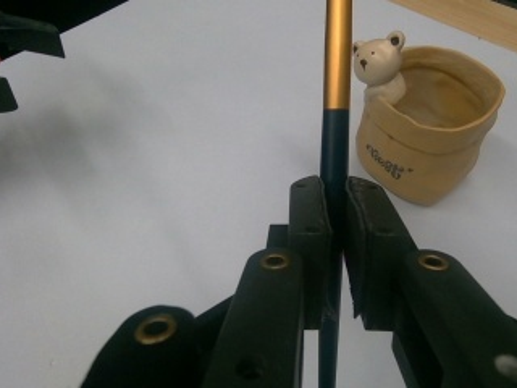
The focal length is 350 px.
Q: Depth reading at the pot? [m] Number only.
A: 0.189
Q: How much jaw opening does the pot require? [m] Number only.
A: 0.074
